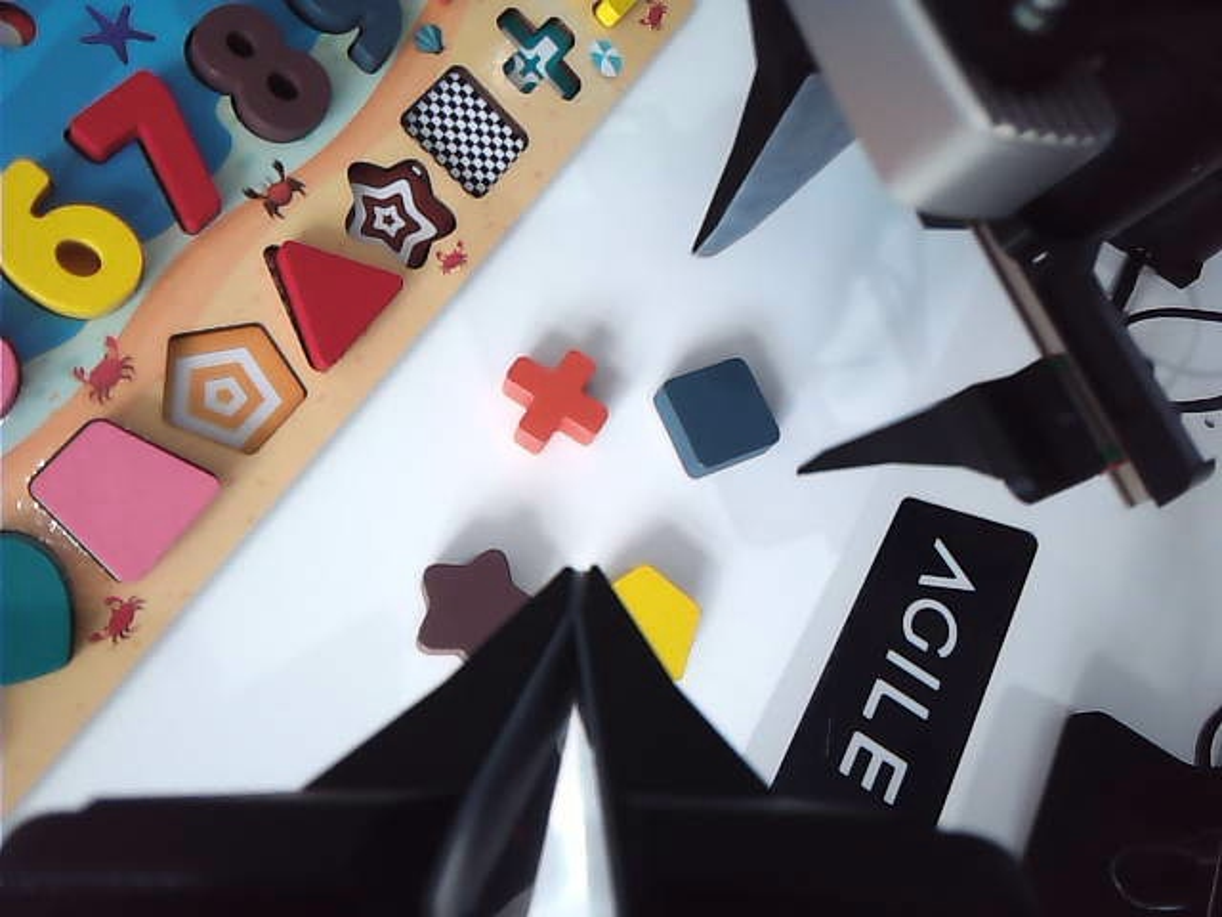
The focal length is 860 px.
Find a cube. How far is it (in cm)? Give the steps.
Position in the image: (715, 413)
Opposite edges: (668, 435), (762, 397)
Apparent span = sqrt((762 - 668)^2 + (435 - 397)^2) = 101 px
Real span ≈ 4.0 cm
Depth = focal length * real span / apparent span = 860 * 4.0 / 101 = 34.1 cm
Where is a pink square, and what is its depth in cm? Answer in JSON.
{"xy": [117, 499], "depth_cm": 25.6}
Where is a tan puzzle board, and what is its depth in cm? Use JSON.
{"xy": [210, 514], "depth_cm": 27.2}
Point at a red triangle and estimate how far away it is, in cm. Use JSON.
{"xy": [335, 297], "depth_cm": 29.2}
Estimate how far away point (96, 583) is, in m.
0.254
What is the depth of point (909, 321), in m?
0.393
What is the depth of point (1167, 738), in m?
0.410
